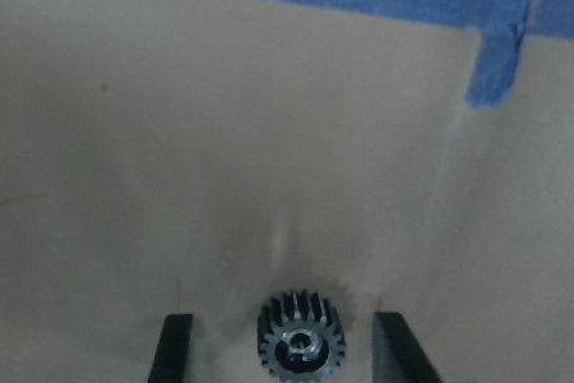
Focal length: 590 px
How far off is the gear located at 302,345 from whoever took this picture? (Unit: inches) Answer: Roughly 5.9 in.
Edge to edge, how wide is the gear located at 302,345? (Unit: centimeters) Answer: I'd estimate 2.1 cm.
